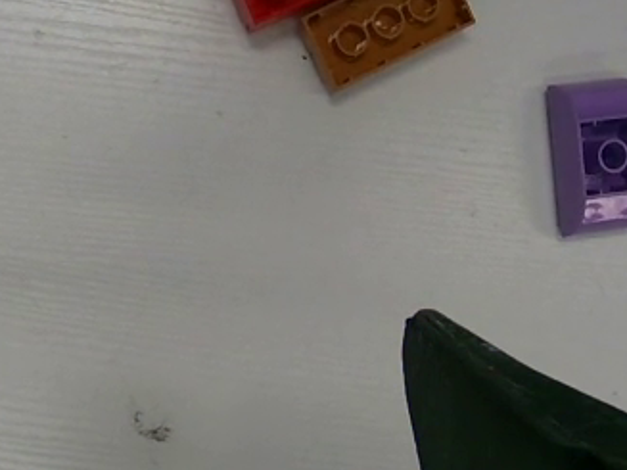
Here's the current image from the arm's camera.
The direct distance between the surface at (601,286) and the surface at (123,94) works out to 21.4 cm.
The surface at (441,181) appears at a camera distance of 31.5 cm.
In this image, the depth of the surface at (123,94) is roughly 28.4 cm.
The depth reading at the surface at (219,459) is 29.9 cm.
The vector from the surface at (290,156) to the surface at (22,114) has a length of 10.6 cm.
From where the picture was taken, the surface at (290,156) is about 30.0 cm away.
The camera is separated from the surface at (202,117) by 29.1 cm.
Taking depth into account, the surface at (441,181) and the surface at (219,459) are 14.4 cm apart.
